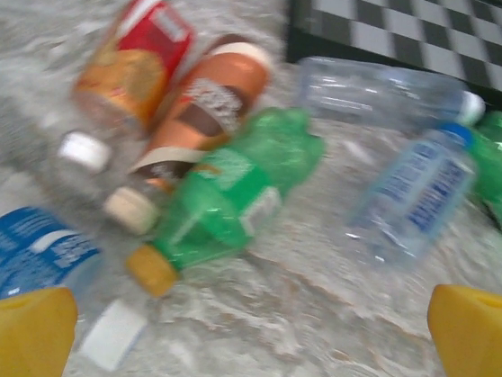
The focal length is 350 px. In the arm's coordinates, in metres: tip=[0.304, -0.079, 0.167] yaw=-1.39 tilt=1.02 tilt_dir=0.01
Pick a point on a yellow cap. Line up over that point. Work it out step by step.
Yellow cap: at (156, 274)
Spot straight below the gripper: (184, 353)
Offset right in the picture ≈ -0.023 m
Offset up in the picture ≈ 0.035 m
Picture right, in the arm's axes = (cos(yaw), sin(yaw)) = (cos(-1.39), sin(-1.39)) = (0.180, -0.984)
Picture up, in the arm's axes = (-sin(yaw), cos(yaw)) = (0.984, 0.180)
Move = offset right × picture right + offset up × picture up = -0.023 × (0.180, -0.984) + 0.035 × (0.984, 0.180) = (0.030, 0.029) m
New position = tip + move = (0.304, -0.079) + (0.030, 0.029) = (0.334, -0.050) m
Length of the move = √(0.030² + 0.029²) = 0.042 m
Lined up before moving (within 0.02 m)? 0.042 ≥ 0.02, so no
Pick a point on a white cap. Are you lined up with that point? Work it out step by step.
White cap: at (112, 337)
Spot straight below the gripper: (184, 353)
Offset right in the picture ≈ -0.040 m
Offset up in the picture ≈ 0.001 m
Picture right, in the arm's axes = (cos(yaw), sin(yaw)) = (cos(-1.39), sin(-1.39)) = (0.180, -0.984)
Picture up, in the arm's axes = (-sin(yaw), cos(yaw)) = (0.984, 0.180)
Move = offset right × picture right + offset up × picture up = -0.040 × (0.180, -0.984) + 0.001 × (0.984, 0.180) = (-0.006, 0.040) m
New position = tip + move = (0.304, -0.079) + (-0.006, 0.040) = (0.298, -0.039) m
Length of the move = √((-0.006)² + 0.040²) = 0.040 m
Lined up (within 0.02 m)? 0.040 ≥ 0.02, so no
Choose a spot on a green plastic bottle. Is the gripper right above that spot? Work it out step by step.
Green plastic bottle: at (232, 193)
Spot straight below the gripper: (184, 353)
Offset right in the picture ≈ 0.014 m
Offset up in the picture ≈ 0.080 m
Picture right, in the arm's axes = (cos(yaw), sin(yaw)) = (cos(-1.39), sin(-1.39)) = (0.180, -0.984)
Picture up, in the arm's axes = (-sin(yaw), cos(yaw)) = (0.984, 0.180)
Move = offset right × picture right + offset up × picture up = 0.014 × (0.180, -0.984) + 0.080 × (0.984, 0.180) = (0.081, 0.001) m
New position = tip + move = (0.304, -0.079) + (0.081, 0.001) = (0.385, -0.078) m
Length of the move = √(0.081² + 0.001²) = 0.081 m
Lined up (within 0.02 m)? 0.081 ≥ 0.02, so no
